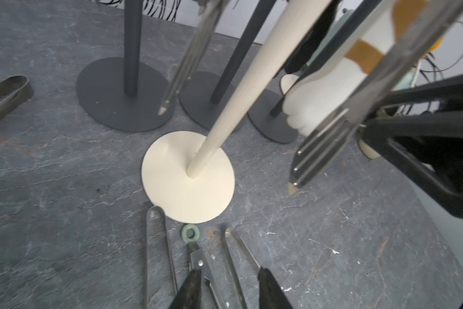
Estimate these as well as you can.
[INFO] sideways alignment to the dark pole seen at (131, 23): 11.1 cm left
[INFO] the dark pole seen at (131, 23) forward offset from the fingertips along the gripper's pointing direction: 20.9 cm
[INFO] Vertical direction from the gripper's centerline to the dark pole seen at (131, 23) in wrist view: Up
